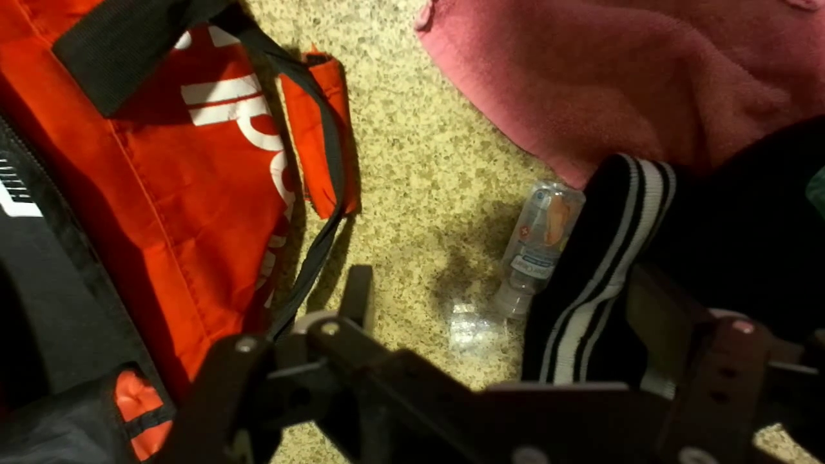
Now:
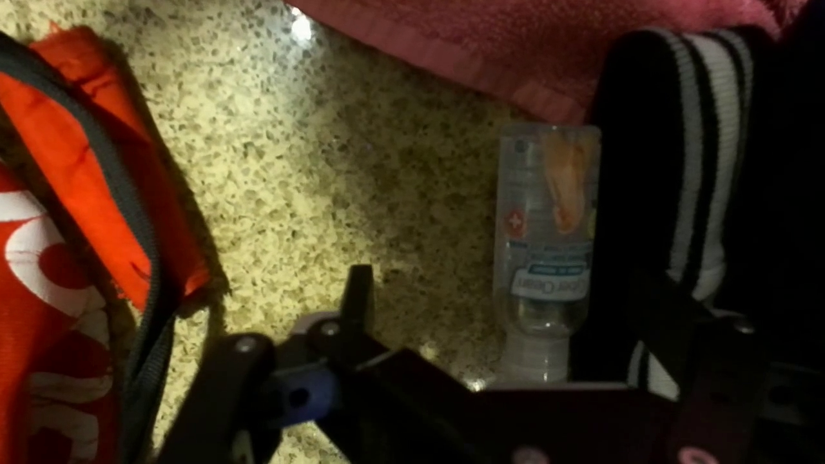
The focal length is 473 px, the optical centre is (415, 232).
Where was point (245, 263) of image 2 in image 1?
[374, 201]
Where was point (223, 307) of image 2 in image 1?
[355, 220]
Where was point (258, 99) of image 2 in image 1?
[409, 118]
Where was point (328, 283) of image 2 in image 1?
[414, 226]
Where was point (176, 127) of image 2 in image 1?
[360, 119]
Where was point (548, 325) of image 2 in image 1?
[523, 286]
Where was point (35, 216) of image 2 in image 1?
[281, 150]
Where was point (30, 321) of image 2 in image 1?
[275, 209]
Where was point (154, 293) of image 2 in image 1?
[336, 211]
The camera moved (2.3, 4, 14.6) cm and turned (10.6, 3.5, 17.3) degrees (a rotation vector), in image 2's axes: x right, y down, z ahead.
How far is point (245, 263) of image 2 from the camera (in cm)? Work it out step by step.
Same point in image 1: (374, 201)
Lens distortion: small
Corrected for the turn = (374, 201) rotated by (-10.6, -3.5, -17.3) degrees = (350, 306)
Shift in x = 350 − 245 = 105 px
Pixels from centre = 350 − 415 = -65 px
Depth = (focal length × move right − pixels from centre × move ahead) / shift = (473 × 2.3 − (-65) × 14.6) / 105 = (1087.9 − (-949)) / 105 = 2036.9 / 105 = 19.4 cm
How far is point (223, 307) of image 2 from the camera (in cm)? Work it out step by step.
Same point in image 1: (355, 220)
Lens distortion: small
Corrected for the turn = (355, 220) rotated by (-10.6, -3.5, -17.3) degrees = (337, 331)
Shift in x = 337 − 223 = 114 px
Pixels from centre = 337 − 415 = -78 px
Depth = (focal length × move right − pixels from centre × move ahead) / shift = (473 × 2.3 − (-78) × 14.6) / 114 = (1087.9 − (-1138.8)) / 114 = 2226.7 / 114 = 19.5 cm
